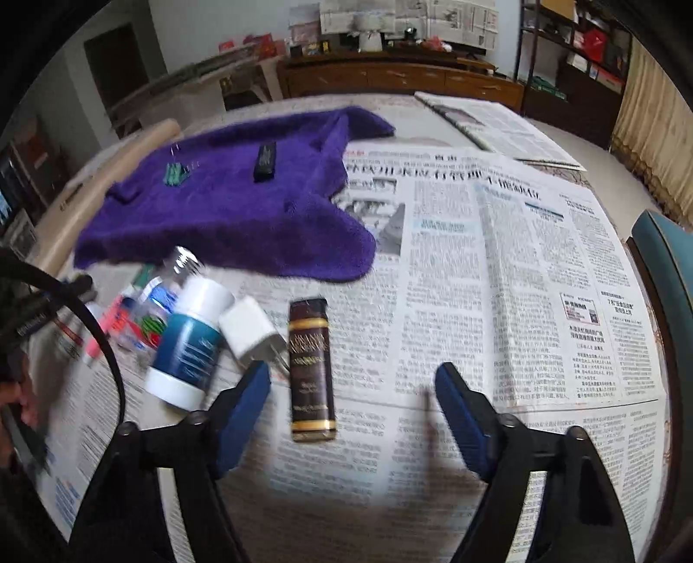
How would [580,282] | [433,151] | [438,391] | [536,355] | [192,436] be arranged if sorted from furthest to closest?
[433,151]
[580,282]
[536,355]
[438,391]
[192,436]

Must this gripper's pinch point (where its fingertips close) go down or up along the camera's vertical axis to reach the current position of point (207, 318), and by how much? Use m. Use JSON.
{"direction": "up", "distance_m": 0.024}

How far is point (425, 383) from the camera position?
0.13 metres

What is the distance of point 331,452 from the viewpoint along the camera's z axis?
118 millimetres

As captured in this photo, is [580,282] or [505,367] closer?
[505,367]

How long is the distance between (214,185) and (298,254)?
174 millimetres

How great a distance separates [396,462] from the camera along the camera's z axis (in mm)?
112

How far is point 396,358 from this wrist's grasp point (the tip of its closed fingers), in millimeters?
27

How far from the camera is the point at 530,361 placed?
5.04 inches

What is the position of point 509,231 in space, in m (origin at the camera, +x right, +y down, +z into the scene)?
(0.127, -0.052, 0.184)

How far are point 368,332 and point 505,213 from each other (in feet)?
0.52

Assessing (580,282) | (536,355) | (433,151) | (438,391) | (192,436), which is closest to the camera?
(192,436)

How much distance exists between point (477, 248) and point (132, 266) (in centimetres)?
31.8

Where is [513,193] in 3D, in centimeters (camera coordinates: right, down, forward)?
(15.7, -9.9, 21.1)

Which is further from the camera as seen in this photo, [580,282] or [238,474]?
[580,282]

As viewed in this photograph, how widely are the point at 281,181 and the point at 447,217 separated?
15.7 centimetres

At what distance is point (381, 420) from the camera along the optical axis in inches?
4.92

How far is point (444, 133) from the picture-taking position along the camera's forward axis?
0.29m

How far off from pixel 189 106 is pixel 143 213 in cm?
134.3

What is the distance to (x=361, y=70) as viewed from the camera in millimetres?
1402

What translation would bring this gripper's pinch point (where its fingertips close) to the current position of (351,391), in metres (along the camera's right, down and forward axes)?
(-0.001, 0.014, 0.005)

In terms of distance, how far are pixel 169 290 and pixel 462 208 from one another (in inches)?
9.12

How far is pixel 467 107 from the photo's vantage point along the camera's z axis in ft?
1.18

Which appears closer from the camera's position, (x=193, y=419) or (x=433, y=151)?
(x=193, y=419)

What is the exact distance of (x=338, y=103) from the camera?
1.263 feet

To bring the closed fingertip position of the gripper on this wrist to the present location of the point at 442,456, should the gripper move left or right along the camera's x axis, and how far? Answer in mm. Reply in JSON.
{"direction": "right", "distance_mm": 45}

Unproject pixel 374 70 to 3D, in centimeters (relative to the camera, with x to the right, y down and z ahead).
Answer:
(15.9, -160.2, 138.9)
